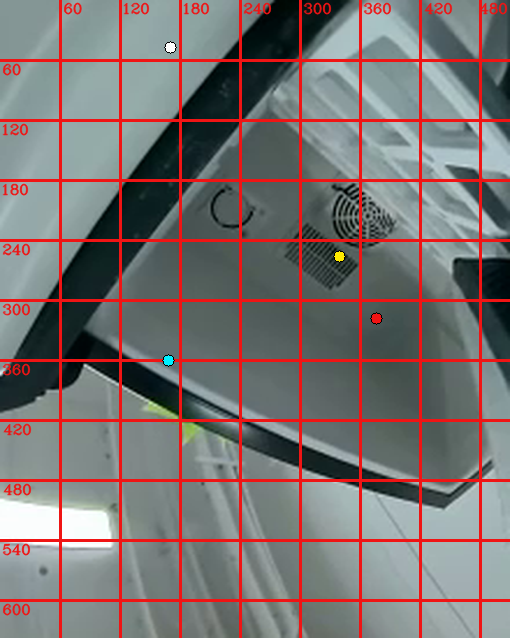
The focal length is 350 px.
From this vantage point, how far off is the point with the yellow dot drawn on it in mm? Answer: 396
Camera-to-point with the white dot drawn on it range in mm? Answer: 80
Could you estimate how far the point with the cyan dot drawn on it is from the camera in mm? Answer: 210
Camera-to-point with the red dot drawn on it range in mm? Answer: 407
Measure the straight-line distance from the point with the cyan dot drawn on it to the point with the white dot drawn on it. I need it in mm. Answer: 166
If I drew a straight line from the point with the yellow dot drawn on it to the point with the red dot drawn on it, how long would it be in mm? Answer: 87
